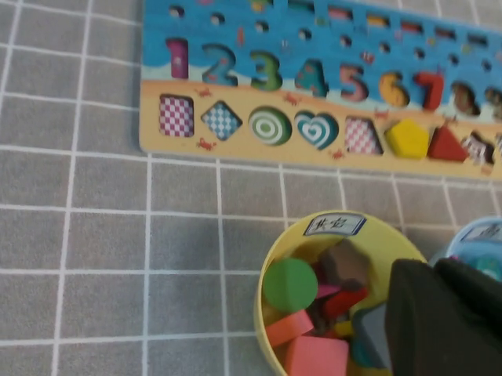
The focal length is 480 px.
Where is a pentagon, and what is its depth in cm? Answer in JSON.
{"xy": [407, 138], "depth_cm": 37.8}
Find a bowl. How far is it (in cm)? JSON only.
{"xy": [271, 251], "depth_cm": 26.3}
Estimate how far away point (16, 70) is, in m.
0.315
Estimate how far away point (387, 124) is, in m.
0.385
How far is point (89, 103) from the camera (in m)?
0.320
